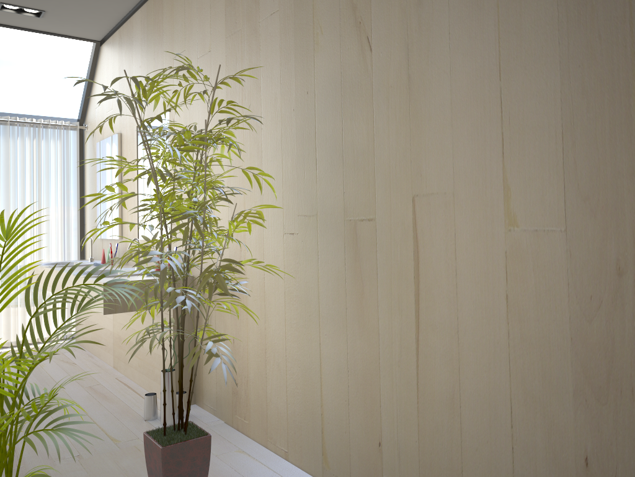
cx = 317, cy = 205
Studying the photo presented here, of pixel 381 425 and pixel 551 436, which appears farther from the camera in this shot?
pixel 381 425

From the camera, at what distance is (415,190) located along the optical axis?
1877 millimetres

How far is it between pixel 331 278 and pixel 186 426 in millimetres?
801

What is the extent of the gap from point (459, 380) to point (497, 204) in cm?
57

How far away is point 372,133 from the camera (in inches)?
80.8

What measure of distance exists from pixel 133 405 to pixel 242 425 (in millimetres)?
869

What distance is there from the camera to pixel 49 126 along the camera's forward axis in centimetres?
516

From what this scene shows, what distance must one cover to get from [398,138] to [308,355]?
1.04 m

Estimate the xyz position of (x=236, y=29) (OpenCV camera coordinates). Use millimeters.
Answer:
(-429, -931, 2907)

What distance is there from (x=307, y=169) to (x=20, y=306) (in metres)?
3.91

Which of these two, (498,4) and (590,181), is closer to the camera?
(590,181)

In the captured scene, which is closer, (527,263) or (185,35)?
(527,263)

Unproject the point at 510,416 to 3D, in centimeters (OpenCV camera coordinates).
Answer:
(55, 61, 158)

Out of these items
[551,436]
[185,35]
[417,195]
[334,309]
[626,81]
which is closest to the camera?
[626,81]

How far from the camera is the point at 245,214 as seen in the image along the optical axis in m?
2.36

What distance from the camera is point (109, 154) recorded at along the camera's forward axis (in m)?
4.68

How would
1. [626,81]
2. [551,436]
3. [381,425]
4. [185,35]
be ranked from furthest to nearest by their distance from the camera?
1. [185,35]
2. [381,425]
3. [551,436]
4. [626,81]

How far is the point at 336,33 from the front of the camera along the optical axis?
7.30 ft

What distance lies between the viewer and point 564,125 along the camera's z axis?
4.75 feet

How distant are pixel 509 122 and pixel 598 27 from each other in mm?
328

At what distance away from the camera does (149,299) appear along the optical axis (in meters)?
2.24

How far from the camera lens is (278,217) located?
2.58 meters

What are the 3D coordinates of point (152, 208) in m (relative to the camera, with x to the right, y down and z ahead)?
(-0.58, 0.01, 1.95)
